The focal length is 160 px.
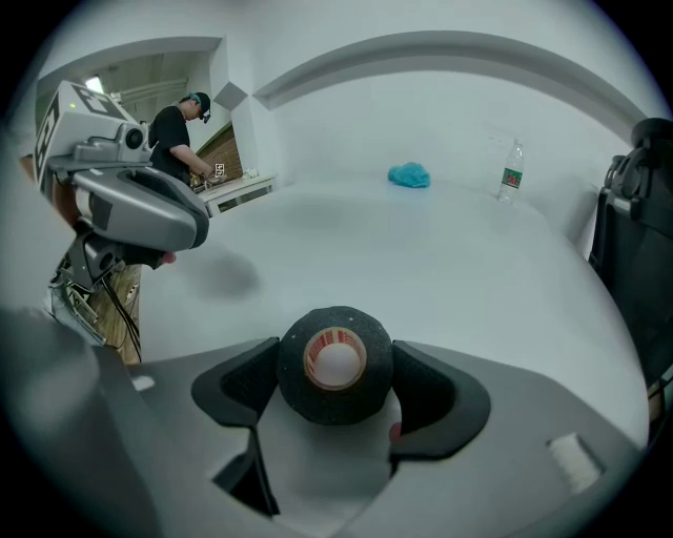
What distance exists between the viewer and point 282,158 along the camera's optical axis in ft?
3.97

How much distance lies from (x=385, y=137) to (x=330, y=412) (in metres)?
1.09

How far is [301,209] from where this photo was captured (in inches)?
14.14

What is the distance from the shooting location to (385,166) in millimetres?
837

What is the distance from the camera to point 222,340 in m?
0.12

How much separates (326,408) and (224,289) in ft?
0.58

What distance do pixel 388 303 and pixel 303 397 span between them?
0.10 m

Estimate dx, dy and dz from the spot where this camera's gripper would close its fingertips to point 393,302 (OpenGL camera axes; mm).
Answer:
(60, 19, -37)

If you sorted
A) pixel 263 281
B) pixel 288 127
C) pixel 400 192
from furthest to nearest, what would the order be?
pixel 288 127, pixel 400 192, pixel 263 281

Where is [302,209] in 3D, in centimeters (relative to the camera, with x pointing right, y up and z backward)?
(-8.2, 13.4, -35.8)

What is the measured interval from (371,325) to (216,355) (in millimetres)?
92

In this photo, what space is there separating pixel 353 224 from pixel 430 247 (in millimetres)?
132

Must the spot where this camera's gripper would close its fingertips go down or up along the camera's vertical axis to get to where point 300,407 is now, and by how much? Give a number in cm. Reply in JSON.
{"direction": "down", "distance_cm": 3.2}

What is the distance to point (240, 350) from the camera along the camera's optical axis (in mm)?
72

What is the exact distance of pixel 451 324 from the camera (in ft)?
0.38

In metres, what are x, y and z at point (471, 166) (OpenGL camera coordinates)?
(0.676, 0.503, -0.579)

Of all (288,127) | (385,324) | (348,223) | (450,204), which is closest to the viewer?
(385,324)

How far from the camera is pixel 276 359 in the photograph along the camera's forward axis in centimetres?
9.0

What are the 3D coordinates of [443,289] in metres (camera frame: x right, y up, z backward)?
(0.110, -0.024, -0.147)

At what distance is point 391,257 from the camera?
0.20m

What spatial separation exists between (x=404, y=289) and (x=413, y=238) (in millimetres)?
110

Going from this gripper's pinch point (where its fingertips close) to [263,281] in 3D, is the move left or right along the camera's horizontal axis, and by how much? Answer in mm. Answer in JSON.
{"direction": "left", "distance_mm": 82}

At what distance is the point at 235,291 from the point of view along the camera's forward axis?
171 mm

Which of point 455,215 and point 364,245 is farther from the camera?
point 455,215

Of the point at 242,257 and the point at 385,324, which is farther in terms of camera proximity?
the point at 242,257

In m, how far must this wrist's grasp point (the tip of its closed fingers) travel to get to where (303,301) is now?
0.06
